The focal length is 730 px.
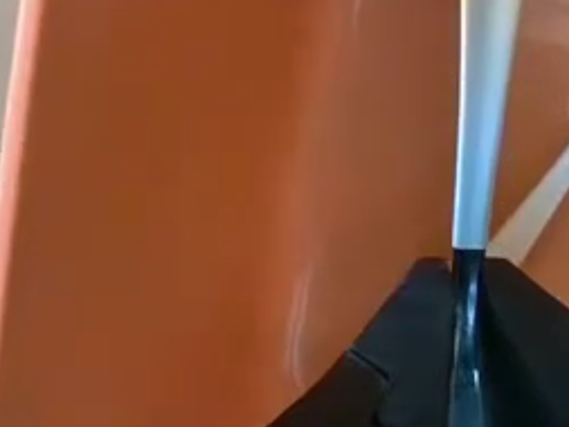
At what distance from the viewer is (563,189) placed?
0.138m

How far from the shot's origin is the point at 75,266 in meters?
0.100

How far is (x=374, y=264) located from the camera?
15.2cm

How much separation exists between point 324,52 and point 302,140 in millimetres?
18

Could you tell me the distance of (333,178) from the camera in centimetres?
15.2

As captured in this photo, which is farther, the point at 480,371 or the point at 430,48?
the point at 430,48

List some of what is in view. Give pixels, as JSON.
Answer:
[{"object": "thin utensil", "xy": [480, 95]}]

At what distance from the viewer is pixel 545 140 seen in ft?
0.455

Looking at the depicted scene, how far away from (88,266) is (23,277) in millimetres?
12

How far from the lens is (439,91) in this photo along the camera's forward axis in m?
0.143

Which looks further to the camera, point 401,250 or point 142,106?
point 401,250

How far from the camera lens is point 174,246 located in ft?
0.396

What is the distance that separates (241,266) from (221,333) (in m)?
0.013

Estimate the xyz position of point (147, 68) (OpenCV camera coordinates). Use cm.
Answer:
(-1.9, -2.0, 10.5)

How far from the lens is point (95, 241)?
0.336 feet

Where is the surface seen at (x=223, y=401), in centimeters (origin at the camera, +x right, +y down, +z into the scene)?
(-1.1, 3.6, 14.5)

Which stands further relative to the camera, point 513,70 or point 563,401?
point 513,70
